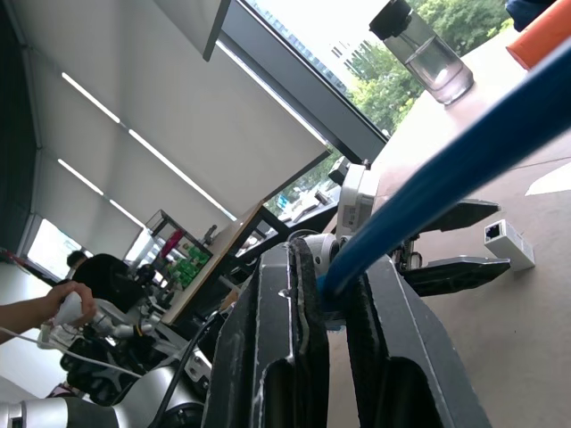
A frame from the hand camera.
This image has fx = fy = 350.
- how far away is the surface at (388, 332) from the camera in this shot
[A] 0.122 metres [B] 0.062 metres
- B
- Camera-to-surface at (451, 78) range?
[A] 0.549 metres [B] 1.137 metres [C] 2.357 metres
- A
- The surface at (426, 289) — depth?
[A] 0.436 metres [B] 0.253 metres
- B
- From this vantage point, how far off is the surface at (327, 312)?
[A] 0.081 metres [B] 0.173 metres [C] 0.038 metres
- A
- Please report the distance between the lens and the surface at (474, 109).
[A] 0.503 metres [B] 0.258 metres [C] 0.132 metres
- A
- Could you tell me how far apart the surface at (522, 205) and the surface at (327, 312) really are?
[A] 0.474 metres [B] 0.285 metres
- B
